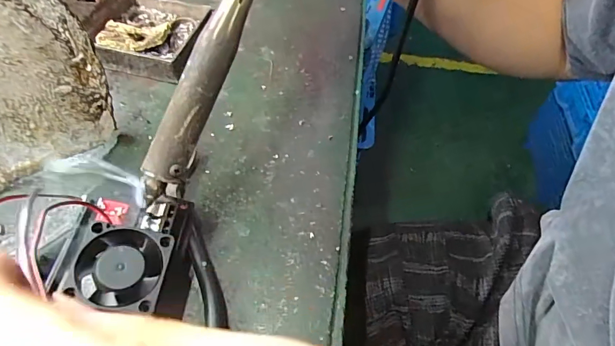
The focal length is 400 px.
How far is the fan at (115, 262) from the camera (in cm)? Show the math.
Endpoints: (66, 270), (158, 298)
Real span ≈ 4.6 cm
Span in pixels = sqrt((158 - 66)^2 + (298 - 270)^2) = 96 px
Distance = focal length * real span / span in pixels = 400 * 4.6 / 96 = 19.2 cm
